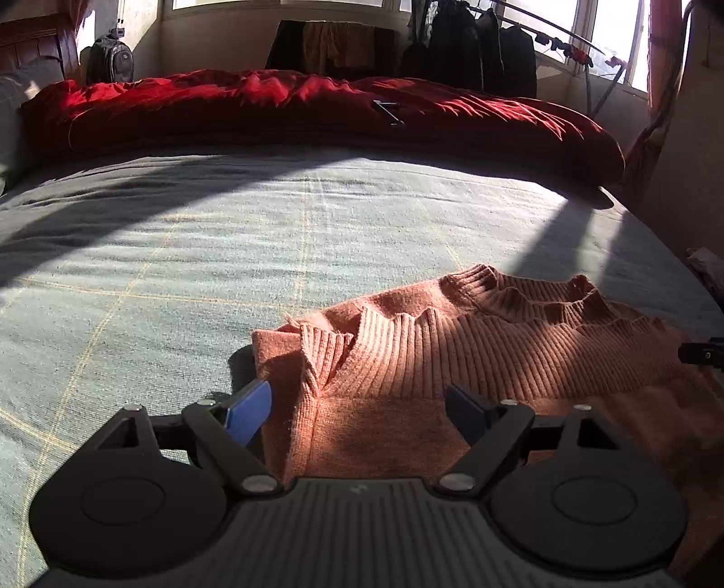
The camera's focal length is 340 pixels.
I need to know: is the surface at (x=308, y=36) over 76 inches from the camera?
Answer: no
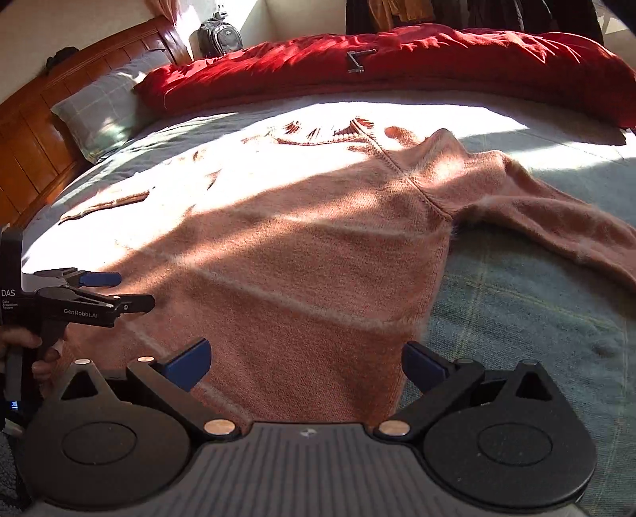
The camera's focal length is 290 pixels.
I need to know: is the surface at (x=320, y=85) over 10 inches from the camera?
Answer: yes
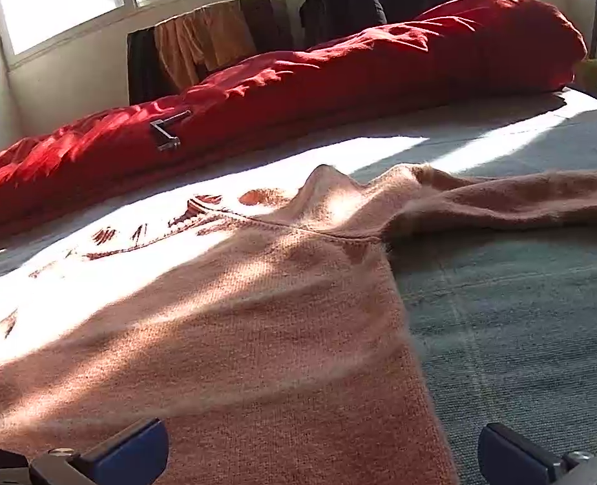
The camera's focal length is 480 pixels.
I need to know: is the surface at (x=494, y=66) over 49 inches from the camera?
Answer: no
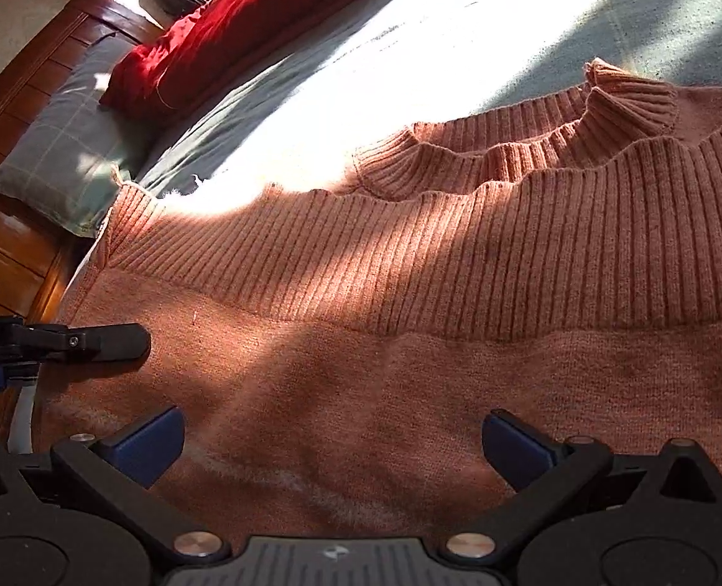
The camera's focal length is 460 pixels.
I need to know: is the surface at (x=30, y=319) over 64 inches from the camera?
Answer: no
